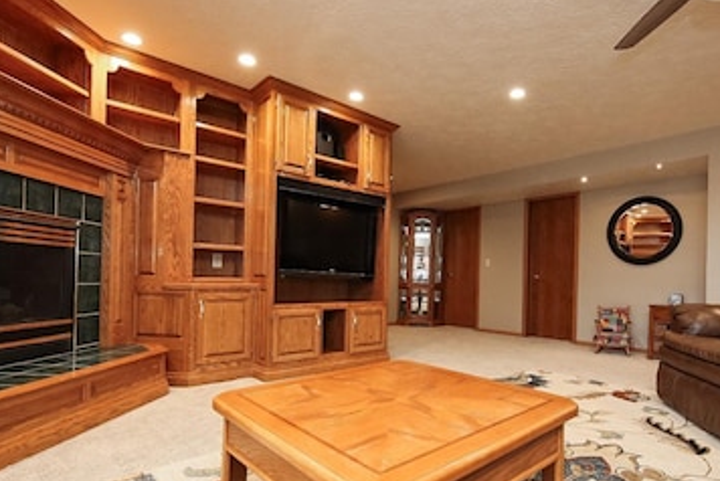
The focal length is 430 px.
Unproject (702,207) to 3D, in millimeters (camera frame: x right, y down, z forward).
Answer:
(3906, -356, 4410)

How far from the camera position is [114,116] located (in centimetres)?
367

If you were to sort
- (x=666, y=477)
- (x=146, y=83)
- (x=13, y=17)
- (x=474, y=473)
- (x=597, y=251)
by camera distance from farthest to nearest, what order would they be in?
1. (x=597, y=251)
2. (x=146, y=83)
3. (x=13, y=17)
4. (x=666, y=477)
5. (x=474, y=473)

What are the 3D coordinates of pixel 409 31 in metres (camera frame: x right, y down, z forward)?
(0.35, -1.24, 2.73)

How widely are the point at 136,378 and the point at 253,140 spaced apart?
6.59 feet

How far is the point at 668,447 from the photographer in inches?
72.0

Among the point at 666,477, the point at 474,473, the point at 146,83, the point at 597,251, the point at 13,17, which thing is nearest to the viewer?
the point at 474,473

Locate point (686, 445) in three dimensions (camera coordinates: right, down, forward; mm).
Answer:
(1641, 1029, 1839)

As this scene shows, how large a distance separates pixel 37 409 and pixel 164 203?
1.70m

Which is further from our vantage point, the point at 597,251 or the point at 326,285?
the point at 597,251

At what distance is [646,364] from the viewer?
154 inches

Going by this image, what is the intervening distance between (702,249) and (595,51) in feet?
10.2

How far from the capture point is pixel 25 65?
109 inches

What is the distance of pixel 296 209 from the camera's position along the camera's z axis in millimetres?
3767

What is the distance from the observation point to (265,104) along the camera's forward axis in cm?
369

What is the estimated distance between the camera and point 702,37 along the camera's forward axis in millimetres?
2496

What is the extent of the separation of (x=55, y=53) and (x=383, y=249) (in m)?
2.73

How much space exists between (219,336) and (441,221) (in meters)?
4.82

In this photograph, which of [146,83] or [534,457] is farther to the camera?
[146,83]

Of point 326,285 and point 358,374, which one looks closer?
point 358,374

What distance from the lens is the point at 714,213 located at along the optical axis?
145 inches

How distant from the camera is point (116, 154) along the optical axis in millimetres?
3343

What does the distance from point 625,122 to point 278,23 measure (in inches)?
124
